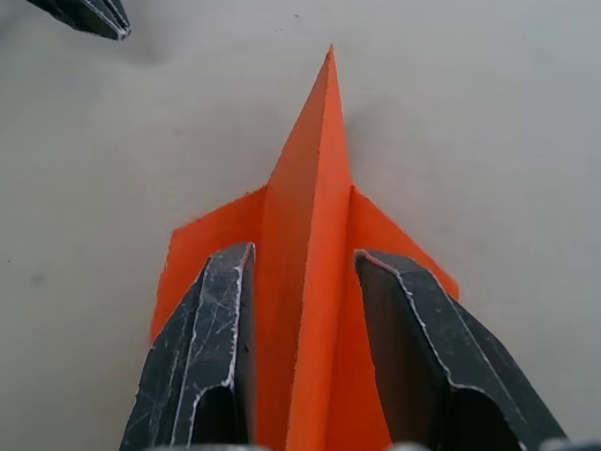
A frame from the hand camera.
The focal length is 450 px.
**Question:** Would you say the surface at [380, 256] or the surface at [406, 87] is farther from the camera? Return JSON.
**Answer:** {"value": "surface at [406, 87]"}

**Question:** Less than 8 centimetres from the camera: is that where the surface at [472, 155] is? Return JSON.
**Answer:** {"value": false}

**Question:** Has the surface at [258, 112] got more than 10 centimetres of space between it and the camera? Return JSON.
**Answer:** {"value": true}

